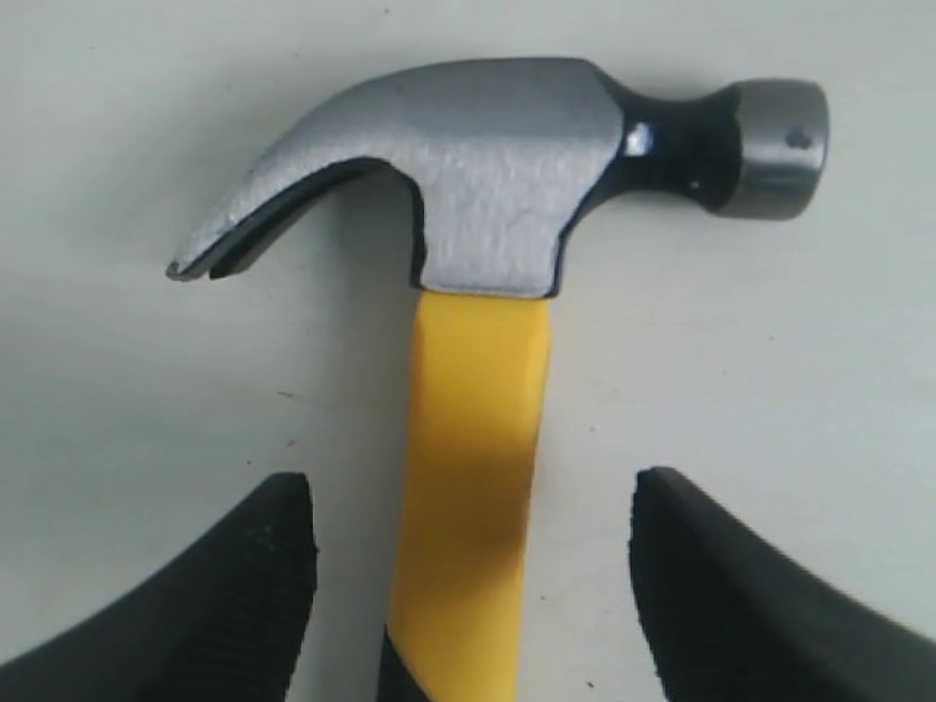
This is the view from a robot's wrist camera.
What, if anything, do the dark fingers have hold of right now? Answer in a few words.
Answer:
Nothing
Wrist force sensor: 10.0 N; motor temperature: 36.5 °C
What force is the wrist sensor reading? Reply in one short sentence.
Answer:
The wrist force sensor reads 10.0 N.
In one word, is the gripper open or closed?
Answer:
Open
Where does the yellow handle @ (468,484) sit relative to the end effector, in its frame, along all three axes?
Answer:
left 0.1 centimeters, up 0.5 centimeters and forward 0.5 centimeters
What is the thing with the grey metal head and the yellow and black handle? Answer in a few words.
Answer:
A claw hammer
